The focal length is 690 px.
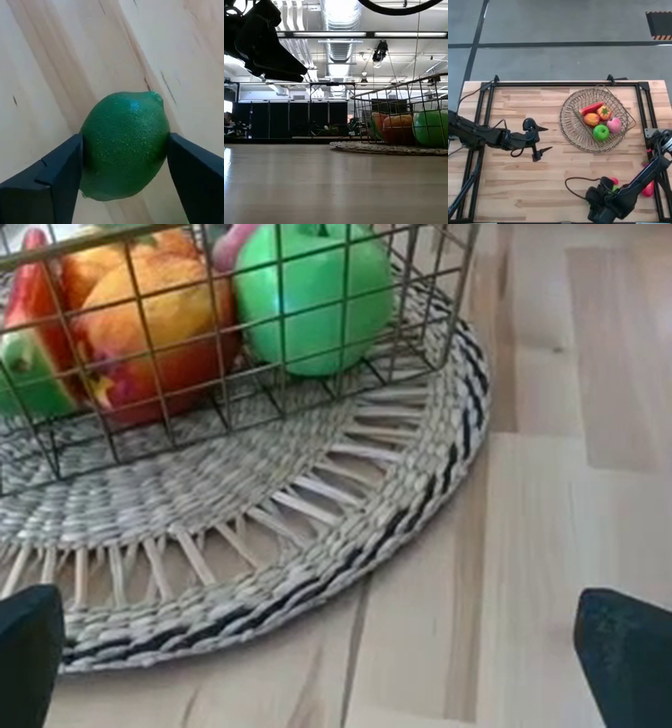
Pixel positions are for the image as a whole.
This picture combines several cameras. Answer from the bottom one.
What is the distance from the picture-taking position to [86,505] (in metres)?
0.317

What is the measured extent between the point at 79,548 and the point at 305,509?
0.336 feet

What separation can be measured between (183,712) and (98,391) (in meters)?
0.155

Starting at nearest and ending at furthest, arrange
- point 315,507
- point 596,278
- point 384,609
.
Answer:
1. point 384,609
2. point 315,507
3. point 596,278

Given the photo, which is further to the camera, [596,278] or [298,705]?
[596,278]

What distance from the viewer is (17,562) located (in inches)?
11.47

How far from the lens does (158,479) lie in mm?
327

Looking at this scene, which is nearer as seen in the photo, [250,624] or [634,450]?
[250,624]

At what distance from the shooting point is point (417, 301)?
1.429ft

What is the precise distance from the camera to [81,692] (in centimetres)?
25.3

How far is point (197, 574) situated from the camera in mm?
289

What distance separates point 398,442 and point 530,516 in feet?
0.234

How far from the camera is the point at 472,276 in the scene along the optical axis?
0.461m

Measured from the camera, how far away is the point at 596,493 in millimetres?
319

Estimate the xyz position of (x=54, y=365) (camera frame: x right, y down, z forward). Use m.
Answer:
(-0.129, -0.051, 0.305)

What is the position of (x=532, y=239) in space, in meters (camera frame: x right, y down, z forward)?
(0.133, -0.161, 0.492)

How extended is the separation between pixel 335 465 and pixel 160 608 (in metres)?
0.107
